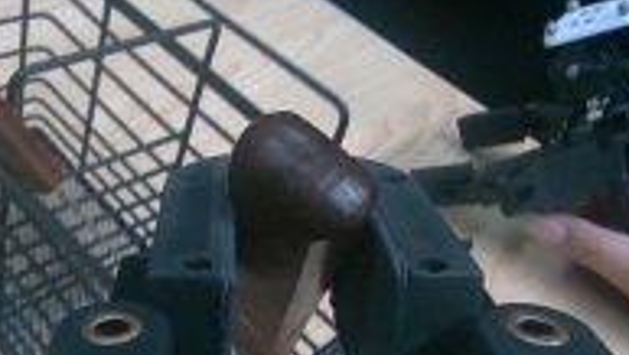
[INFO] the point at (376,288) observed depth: 8.7cm.
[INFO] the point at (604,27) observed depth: 38.1cm.
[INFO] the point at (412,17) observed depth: 148.2cm.
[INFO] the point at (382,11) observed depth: 151.9cm.
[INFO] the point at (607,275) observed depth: 40.2cm.
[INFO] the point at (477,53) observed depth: 142.6cm.
